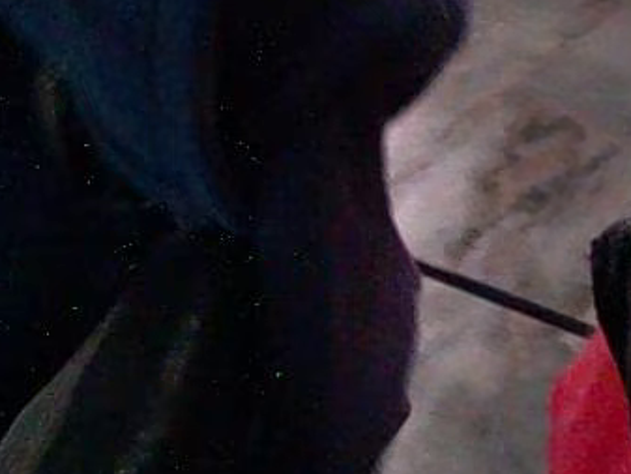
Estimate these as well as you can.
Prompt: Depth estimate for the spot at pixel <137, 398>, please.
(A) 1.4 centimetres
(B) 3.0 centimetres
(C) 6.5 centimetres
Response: (C) 6.5 centimetres

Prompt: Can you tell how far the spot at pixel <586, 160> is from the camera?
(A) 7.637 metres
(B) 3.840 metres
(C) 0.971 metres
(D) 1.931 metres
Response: (C) 0.971 metres

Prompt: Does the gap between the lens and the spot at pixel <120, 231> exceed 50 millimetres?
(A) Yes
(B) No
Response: (A) Yes

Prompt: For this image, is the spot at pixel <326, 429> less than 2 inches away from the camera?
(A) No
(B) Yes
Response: (A) No

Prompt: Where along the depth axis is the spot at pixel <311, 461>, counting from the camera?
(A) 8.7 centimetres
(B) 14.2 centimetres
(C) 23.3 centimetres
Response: (A) 8.7 centimetres

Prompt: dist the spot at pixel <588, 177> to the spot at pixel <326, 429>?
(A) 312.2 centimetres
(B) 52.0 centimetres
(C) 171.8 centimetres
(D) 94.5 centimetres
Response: (D) 94.5 centimetres

